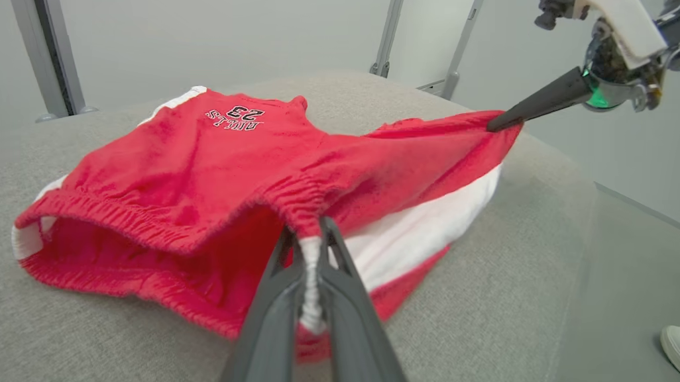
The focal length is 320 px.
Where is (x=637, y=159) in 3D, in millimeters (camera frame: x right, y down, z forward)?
(840, -88, 941)

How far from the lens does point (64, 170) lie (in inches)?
9.16

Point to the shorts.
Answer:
(212,169)

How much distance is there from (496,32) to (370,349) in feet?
4.148

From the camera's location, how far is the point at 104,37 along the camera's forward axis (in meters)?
0.555

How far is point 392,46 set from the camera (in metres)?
1.194

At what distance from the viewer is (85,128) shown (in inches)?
11.71

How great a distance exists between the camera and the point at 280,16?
2.650 ft

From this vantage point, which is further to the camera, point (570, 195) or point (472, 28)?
point (472, 28)

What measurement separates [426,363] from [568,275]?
0.174m

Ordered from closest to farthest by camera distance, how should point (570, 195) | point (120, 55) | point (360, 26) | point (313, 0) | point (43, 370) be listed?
point (43, 370) < point (570, 195) < point (120, 55) < point (313, 0) < point (360, 26)

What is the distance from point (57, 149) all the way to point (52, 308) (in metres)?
0.175

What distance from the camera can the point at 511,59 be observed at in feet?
3.523

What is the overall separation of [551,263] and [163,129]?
35.0 cm

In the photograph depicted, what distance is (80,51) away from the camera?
21.14 inches

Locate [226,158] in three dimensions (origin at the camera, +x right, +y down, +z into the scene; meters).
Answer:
(-0.088, -0.025, 0.250)

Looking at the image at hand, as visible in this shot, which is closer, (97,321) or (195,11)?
(97,321)

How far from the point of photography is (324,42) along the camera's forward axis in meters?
0.957
